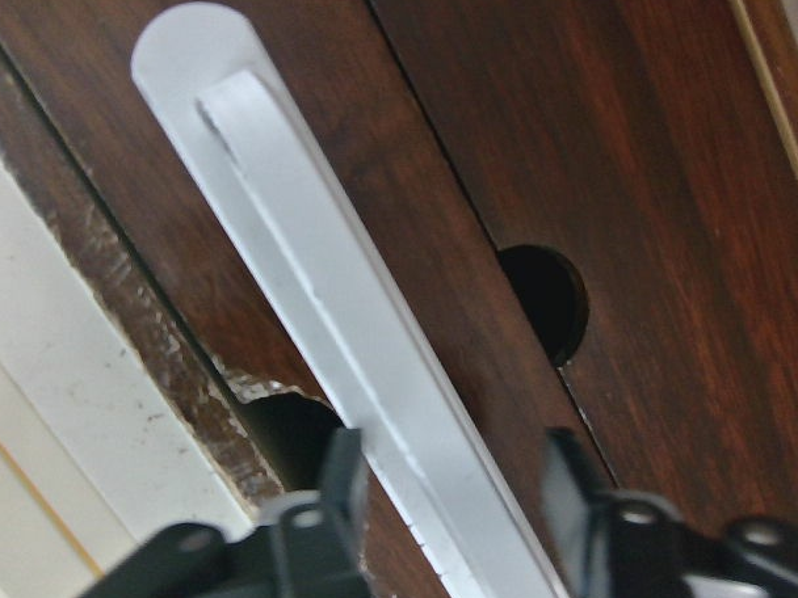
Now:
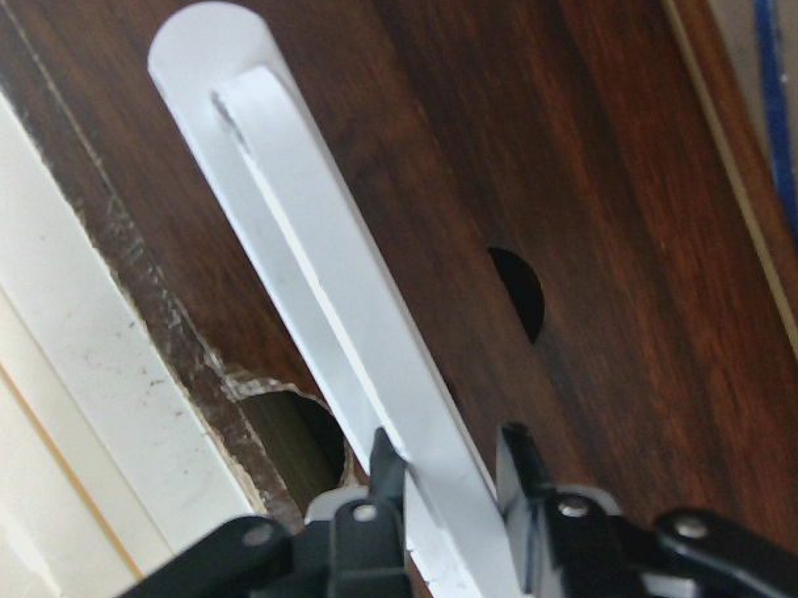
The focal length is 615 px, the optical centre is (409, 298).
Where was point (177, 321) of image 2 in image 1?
[175, 348]
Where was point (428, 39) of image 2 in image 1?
[450, 7]
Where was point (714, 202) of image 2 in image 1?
[772, 182]
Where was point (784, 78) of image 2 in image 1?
out of view
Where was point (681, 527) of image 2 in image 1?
on the gripper
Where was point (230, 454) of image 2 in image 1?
[244, 495]
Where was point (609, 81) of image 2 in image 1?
[655, 49]
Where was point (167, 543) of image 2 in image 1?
hidden
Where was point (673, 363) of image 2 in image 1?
[730, 363]
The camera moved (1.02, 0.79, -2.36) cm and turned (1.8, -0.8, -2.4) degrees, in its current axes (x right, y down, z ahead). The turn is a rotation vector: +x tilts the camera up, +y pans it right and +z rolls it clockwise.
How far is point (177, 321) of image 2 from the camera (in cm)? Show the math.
In image 1: (175, 348)
Lens distortion: small
Corrected for the turn = (175, 348) rotated by (-1.8, 0.8, 2.4) degrees = (182, 358)
Parallax in y = 358 - 321 = 37 px
Pixels from centre = 358 - 298 = 60 px
Depth = (focal length * move down - pixels from centre * move ahead) / parallax = (615 * 0.79 - 60 * (-2.36)) / 37 = (485.85 - (-141.6)) / 37 = 627.45 / 37 = 17.0 cm
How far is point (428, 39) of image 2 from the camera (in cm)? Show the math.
In image 1: (450, 7)
Lens distortion: small
Corrected for the turn = (450, 7) rotated by (-1.8, 0.8, 2.4) degrees = (470, 32)
Parallax in x = 470 - 428 = 42 px
Pixels from centre = 470 - 409 = 61 px
Depth = (focal length * move right - pixels from centre * move ahead) / parallax = (615 * 1.02 - 61 * (-2.36)) / 42 = (627.3 - (-143.96)) / 42 = 771.26 / 42 = 18.4 cm
